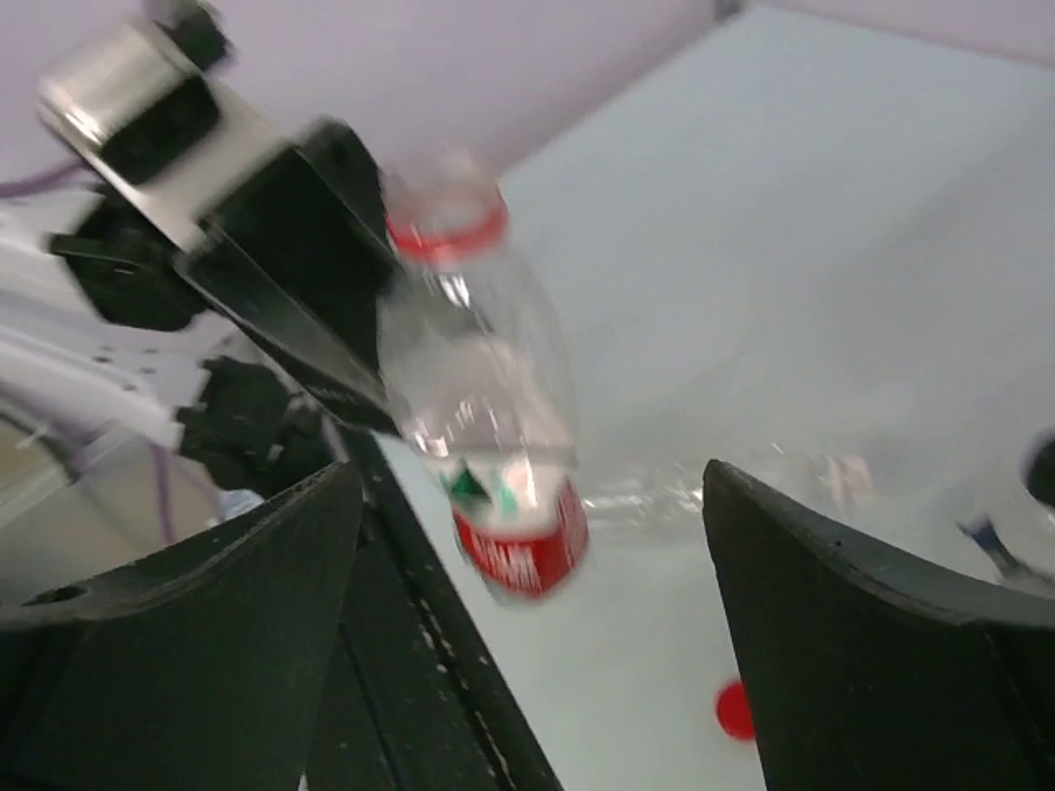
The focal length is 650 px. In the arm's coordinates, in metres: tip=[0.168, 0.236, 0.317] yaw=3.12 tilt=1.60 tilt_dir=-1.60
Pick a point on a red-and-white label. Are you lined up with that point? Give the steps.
Red-and-white label: at (529, 567)
Spot straight below the gripper: (718, 753)
Error right in the picture ~ -0.026 m
Error up in the picture ~ 0.013 m
Picture right, in the arm's axes = (cos(yaw), sin(yaw)) = (cos(3.12), sin(3.12)) = (-1.000, 0.022)
Picture up, in the arm's axes = (-sin(yaw), cos(yaw)) = (-0.022, -1.000)
Move = error right * picture right + error up * picture up = -0.026 * (-1.000, 0.022) + 0.013 * (-0.022, -1.000) = (0.026, -0.014) m
Target = tip + move = (0.168, 0.236) + (0.026, -0.014) = (0.194, 0.222) m
Distance to move = sqrt(0.026**2 + (-0.014)**2) = 0.030 m
Lined up (within 0.02 m)? 0.030 >= 0.02, so no
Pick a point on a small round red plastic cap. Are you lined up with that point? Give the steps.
Small round red plastic cap: at (734, 712)
Spot straight below the gripper: (718, 753)
Error right in the picture ~ 0.014 m
Error up in the picture ~ 0.019 m
Picture right, in the arm's axes = (cos(yaw), sin(yaw)) = (cos(3.12), sin(3.12)) = (-1.000, 0.022)
Picture up, in the arm's axes = (-sin(yaw), cos(yaw)) = (-0.022, -1.000)
Move = error right * picture right + error up * picture up = 0.014 * (-1.000, 0.022) + 0.019 * (-0.022, -1.000) = (-0.014, -0.019) m
Target = tip + move = (0.168, 0.236) + (-0.014, -0.019) = (0.154, 0.217) m
Distance to move = sqrt((-0.014)**2 + (-0.019)**2) = 0.024 m
Lined up (within 0.02 m)? 0.024 >= 0.02, so no
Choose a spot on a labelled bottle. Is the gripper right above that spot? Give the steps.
Labelled bottle: at (470, 341)
Spot straight below the gripper: (718, 753)
Error right in the picture ~ -0.022 m
Error up in the picture ~ 0.058 m
Picture right, in the arm's axes = (cos(yaw), sin(yaw)) = (cos(3.12), sin(3.12)) = (-1.000, 0.022)
Picture up, in the arm's axes = (-sin(yaw), cos(yaw)) = (-0.022, -1.000)
Move = error right * picture right + error up * picture up = -0.022 * (-1.000, 0.022) + 0.058 * (-0.022, -1.000) = (0.021, -0.058) m
Target = tip + move = (0.168, 0.236) + (0.021, -0.058) = (0.189, 0.178) m
Distance to move = sqrt(0.021**2 + (-0.058)**2) = 0.062 m
Lined up (within 0.02 m)? 0.062 >= 0.02, so no
